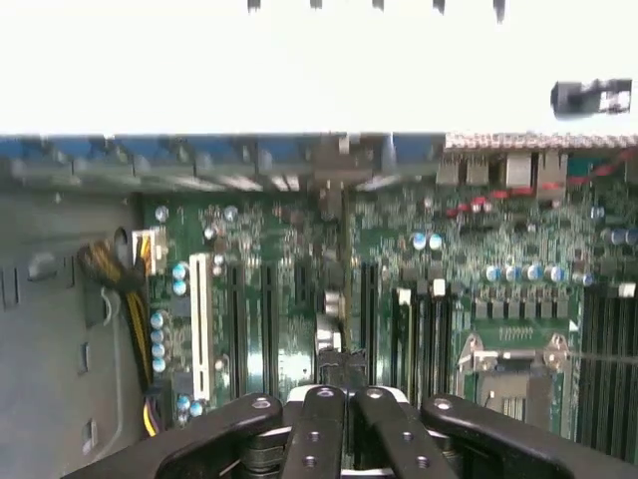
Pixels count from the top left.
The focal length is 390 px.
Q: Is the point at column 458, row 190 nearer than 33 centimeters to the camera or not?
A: yes
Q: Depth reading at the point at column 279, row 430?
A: ~9.5 centimeters
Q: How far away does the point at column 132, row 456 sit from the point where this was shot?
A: ~7.9 centimeters
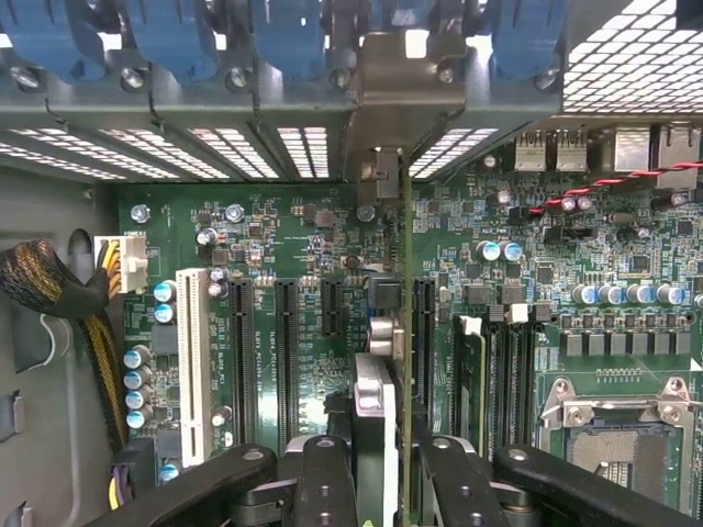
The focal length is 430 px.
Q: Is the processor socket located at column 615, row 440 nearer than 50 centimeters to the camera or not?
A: yes
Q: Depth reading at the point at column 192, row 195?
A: ~19.2 centimeters
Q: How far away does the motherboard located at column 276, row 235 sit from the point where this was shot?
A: ~19.4 centimeters
